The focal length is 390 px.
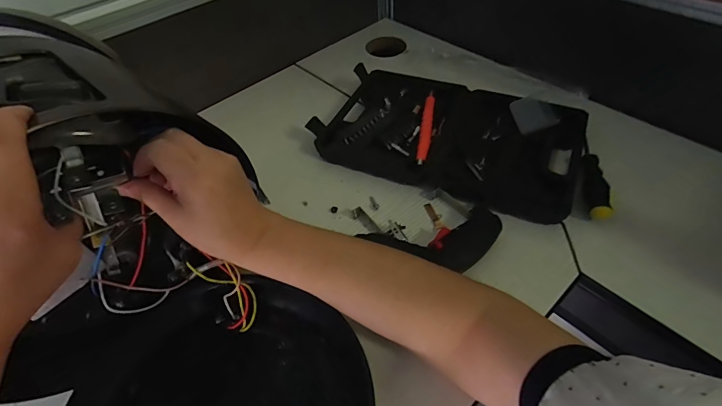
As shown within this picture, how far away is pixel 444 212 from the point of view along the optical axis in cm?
48.4

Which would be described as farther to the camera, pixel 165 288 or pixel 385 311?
pixel 165 288

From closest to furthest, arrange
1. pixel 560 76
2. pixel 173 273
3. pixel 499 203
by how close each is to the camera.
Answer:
1. pixel 173 273
2. pixel 499 203
3. pixel 560 76

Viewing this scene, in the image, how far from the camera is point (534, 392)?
0.893 ft

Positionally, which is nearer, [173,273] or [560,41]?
[173,273]

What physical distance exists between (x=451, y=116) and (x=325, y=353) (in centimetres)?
38.3

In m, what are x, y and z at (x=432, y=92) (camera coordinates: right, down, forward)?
(0.112, -0.174, 0.611)

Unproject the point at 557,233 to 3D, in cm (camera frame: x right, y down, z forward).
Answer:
(23.3, 3.6, 46.1)

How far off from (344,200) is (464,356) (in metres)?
0.260

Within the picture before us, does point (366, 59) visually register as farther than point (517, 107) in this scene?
Yes

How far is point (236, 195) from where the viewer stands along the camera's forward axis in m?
0.292

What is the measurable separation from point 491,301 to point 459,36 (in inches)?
26.76

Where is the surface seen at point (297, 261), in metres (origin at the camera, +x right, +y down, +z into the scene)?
(-0.051, 0.047, 0.311)

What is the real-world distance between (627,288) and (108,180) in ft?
1.713

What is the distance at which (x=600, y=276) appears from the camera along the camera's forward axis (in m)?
0.449

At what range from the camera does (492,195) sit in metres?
0.485

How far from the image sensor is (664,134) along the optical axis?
1.768 ft

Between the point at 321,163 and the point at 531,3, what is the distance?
420mm

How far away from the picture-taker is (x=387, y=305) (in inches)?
12.62

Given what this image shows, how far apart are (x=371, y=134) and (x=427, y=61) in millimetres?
234

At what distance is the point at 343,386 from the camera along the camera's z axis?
1.181ft

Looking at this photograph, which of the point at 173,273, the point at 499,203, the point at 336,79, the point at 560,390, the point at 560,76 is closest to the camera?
the point at 560,390

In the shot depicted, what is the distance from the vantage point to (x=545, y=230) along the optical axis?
18.24 inches
